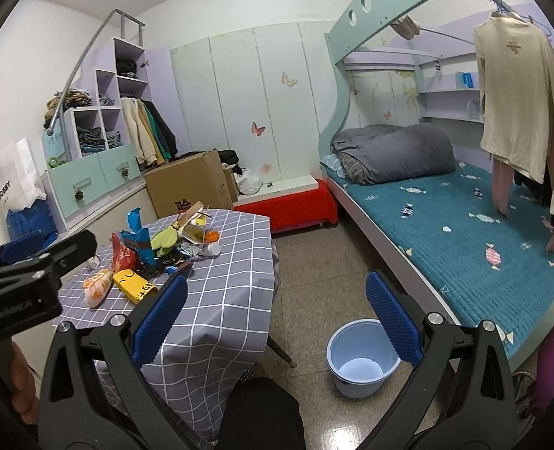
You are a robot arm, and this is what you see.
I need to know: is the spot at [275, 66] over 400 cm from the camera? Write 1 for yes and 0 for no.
0
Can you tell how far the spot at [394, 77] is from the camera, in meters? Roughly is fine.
1.53 m.
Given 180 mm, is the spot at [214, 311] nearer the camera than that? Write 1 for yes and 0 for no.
0
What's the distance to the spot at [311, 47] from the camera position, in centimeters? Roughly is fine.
Roughly 144 cm.
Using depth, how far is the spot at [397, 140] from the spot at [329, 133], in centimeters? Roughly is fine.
Around 68 cm, point to point.
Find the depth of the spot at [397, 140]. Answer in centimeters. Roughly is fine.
Maybe 124 cm.
